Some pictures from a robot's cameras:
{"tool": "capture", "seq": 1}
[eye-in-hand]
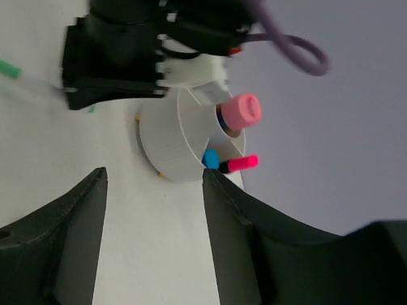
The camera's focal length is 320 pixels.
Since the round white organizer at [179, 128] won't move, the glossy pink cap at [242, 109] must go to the left in the image to meet it.
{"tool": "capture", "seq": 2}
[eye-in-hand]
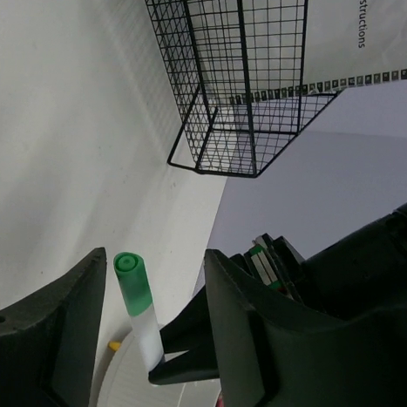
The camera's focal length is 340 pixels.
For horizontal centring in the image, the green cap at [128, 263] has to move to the right.
